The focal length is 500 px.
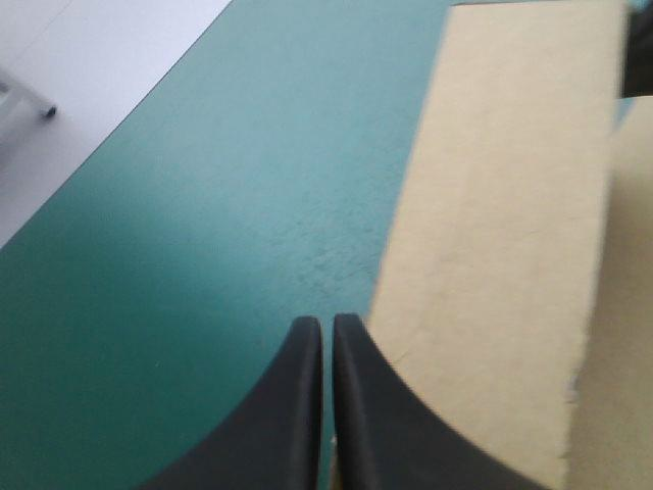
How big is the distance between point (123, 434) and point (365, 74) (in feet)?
1.380

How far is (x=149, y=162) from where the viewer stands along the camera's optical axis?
0.567 metres

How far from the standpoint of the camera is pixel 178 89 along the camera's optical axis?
595mm

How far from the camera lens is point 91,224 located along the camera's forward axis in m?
0.556

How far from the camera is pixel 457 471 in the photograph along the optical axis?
0.200 ft

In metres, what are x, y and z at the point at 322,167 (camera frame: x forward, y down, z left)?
(0.508, -0.052, 0.000)

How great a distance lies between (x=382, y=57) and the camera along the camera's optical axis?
0.535 m

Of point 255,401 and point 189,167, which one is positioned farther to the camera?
point 189,167

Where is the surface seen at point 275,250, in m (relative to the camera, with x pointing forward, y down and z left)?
(0.489, 0.030, 0.045)

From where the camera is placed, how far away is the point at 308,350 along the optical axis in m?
0.097

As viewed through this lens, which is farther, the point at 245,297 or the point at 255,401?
the point at 245,297

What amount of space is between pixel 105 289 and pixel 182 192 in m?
0.125

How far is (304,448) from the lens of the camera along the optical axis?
68 mm

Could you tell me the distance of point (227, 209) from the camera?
0.518 meters

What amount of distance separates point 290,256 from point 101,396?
0.722 ft

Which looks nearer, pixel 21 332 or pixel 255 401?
pixel 255 401

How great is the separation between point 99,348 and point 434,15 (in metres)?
0.480

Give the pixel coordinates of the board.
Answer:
(500, 204)
